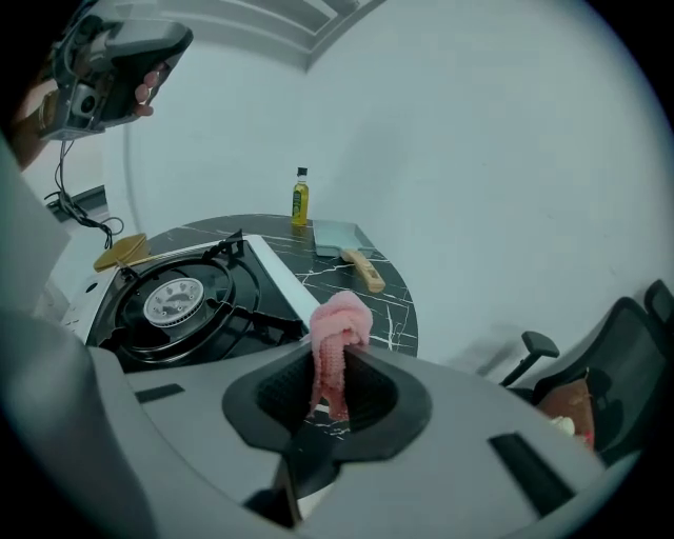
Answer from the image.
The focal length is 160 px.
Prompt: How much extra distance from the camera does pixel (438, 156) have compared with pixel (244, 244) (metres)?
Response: 0.215 meters.

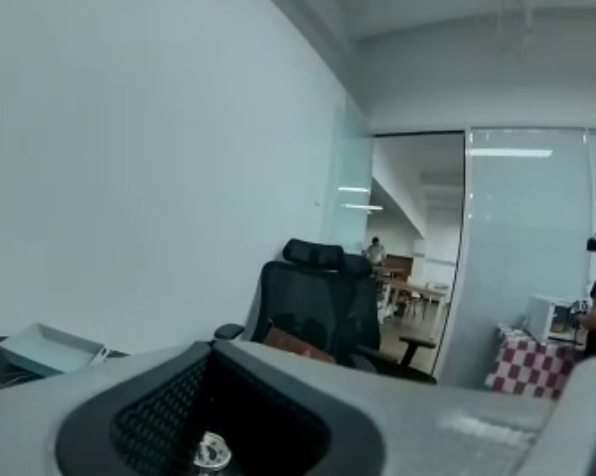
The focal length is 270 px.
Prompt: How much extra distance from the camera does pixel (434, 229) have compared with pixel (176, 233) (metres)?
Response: 3.626 meters.

